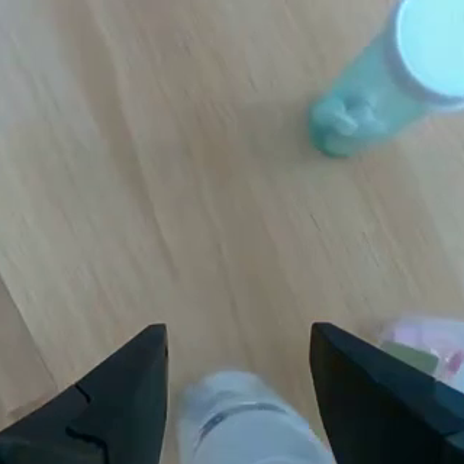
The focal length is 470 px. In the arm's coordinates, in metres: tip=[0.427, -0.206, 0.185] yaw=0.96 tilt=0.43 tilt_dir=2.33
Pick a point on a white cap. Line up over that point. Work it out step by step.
White cap: pixel (448, 35)
Where the gripper would land: (223, 328)
Offset right in the picture ≈ 0.037 m
Offset up in the picture ≈ 0.064 m
Picture right, in the arm's axes = (cos(yaw), sin(yaw)) = (cos(0.96), sin(0.96)) = (0.574, 0.819)
Picture up, in the arm's axes = (-sin(yaw), cos(yaw)) = (-0.819, 0.574)
Move = offset right × picture right + offset up × picture up = 0.037 × (0.574, 0.819) + 0.064 × (-0.819, 0.574) = (-0.031, 0.067) m
New position = tip + move = (0.427, -0.206) + (-0.031, 0.067) = (0.396, -0.139) m
Distance to move = √((-0.031)² + 0.067²) = 0.074 m
Already lined up (within 0.02 m)? 0.074 ≥ 0.02, so no
